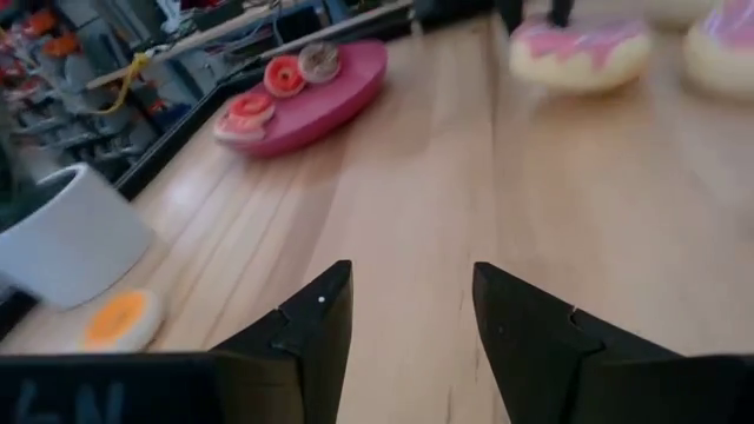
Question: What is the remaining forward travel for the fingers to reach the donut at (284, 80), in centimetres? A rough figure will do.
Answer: Close to 38 centimetres.

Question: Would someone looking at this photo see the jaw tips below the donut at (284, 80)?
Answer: Yes.

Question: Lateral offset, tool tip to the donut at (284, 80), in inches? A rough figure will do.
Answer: For the donut at (284, 80): 5 inches left.

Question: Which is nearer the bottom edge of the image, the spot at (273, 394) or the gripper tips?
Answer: The spot at (273, 394) is closer to the bottom edge than the gripper tips.

